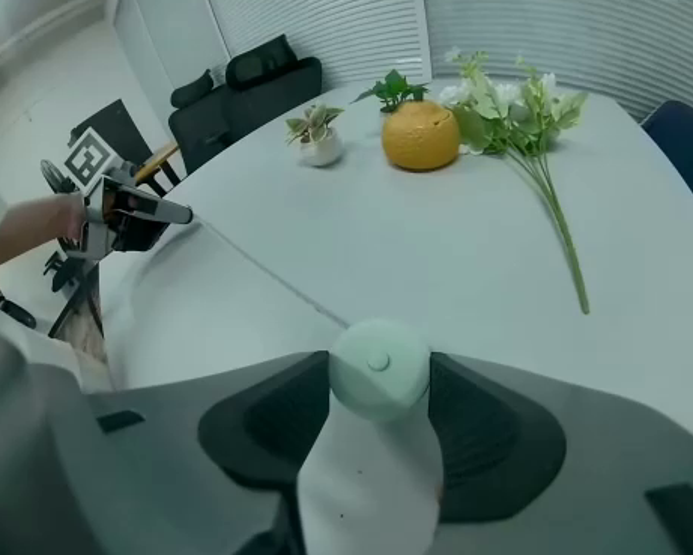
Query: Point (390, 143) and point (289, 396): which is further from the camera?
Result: point (390, 143)
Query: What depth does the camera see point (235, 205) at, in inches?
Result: 12.9
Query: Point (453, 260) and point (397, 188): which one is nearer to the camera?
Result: point (453, 260)
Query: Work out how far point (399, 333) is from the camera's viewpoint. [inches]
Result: 4.8
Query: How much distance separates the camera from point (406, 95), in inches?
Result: 10.3
